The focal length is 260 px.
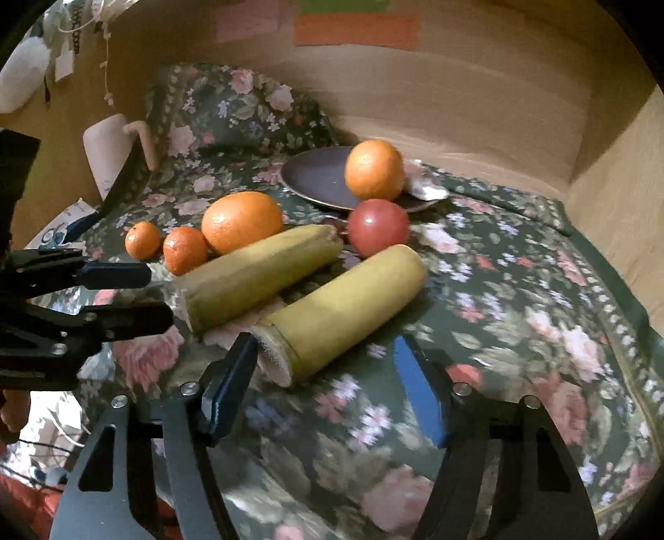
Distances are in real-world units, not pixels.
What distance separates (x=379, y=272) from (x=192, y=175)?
0.322 m

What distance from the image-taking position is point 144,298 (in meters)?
0.151

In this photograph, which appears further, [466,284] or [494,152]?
[494,152]

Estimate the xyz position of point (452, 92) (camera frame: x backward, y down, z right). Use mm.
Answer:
(-271, -276, 191)

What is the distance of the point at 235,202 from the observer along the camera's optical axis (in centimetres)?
16.5

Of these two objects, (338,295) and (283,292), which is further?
(283,292)

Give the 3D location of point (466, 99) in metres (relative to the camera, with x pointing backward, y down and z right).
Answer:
(-0.269, -0.267, 0.213)

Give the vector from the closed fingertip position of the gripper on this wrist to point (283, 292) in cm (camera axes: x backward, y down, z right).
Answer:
(-3.3, -2.7, -2.7)

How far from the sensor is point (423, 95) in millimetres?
294

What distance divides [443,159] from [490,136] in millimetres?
94

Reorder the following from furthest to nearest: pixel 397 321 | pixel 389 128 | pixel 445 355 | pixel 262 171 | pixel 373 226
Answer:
pixel 389 128
pixel 262 171
pixel 373 226
pixel 397 321
pixel 445 355

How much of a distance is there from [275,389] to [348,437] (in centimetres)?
4.2

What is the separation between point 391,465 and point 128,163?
449mm

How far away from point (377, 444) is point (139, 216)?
300mm

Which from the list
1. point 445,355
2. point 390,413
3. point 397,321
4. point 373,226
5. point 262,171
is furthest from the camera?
point 262,171

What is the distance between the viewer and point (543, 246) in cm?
21.9

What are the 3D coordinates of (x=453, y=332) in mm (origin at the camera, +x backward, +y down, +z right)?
(-138, 34, 78)

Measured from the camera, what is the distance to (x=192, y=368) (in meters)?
0.118

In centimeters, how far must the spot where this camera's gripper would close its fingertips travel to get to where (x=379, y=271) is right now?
4.9

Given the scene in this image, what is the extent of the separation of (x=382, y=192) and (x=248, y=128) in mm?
233

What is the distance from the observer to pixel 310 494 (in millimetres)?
77

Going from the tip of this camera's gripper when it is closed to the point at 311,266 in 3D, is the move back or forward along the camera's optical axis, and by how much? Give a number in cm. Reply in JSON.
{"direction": "forward", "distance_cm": 3.0}

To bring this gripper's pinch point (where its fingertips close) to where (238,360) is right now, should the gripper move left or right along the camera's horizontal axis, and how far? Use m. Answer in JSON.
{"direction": "left", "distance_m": 0.033}

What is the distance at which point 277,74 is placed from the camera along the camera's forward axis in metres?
0.339

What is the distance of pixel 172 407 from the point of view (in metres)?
0.061

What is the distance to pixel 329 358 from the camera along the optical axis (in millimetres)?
113

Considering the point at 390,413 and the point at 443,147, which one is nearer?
the point at 390,413
